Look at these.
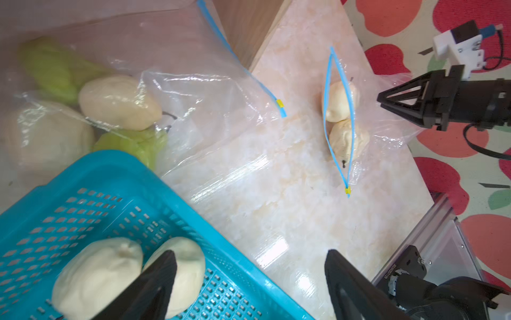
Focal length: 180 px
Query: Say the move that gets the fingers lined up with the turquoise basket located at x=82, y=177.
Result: Left: 15.0 centimeters, up: 0.1 centimeters
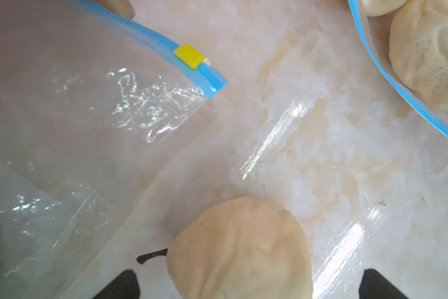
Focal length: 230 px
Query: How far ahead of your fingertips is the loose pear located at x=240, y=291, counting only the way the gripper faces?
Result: 1.0 centimeters
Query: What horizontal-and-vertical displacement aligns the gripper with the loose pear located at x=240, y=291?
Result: Left: 0.5 centimeters, down: 2.2 centimeters
